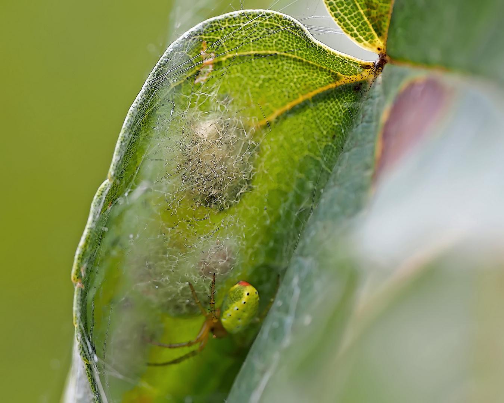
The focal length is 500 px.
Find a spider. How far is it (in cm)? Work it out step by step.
Pixel: (220, 318)
Endpoints: (151, 365), (277, 284)
Size in the image = √((277 − 151)² + (365 − 284)²) = 150 px
True size ≈ 1.4 cm
Depth = focal length × true size ÷ size in the image = 500 × 1.4 ÷ 150 = 4.7 cm
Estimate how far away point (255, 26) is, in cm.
4.4
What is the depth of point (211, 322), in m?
0.046
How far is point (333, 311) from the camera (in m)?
0.039
